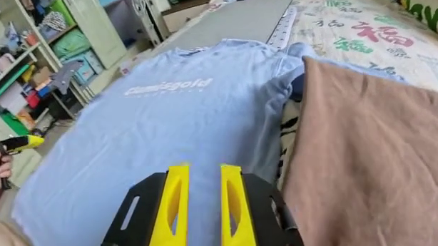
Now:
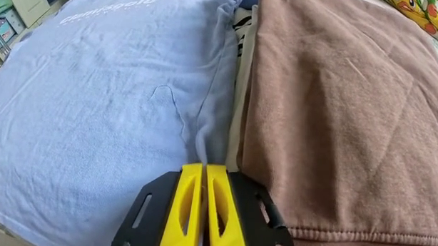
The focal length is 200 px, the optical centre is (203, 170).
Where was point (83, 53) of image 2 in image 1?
[137, 149]
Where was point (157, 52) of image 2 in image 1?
[201, 164]
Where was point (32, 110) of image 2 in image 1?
[93, 199]
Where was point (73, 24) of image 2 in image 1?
[134, 101]
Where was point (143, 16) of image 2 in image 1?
[195, 106]
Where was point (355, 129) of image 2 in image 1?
out of view
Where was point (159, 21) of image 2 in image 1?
[208, 117]
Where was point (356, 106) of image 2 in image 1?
out of view
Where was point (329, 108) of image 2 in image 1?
out of view
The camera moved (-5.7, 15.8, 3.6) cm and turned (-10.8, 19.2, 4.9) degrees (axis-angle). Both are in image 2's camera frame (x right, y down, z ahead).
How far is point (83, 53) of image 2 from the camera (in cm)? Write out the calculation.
Same point in image 1: (137, 149)
Lens distortion: too large to triangulate
Estimated depth ≈ 39.8 cm
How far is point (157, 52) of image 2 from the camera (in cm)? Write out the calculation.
Same point in image 1: (201, 164)
Lens distortion: too large to triangulate
Estimated depth ≈ 36.8 cm
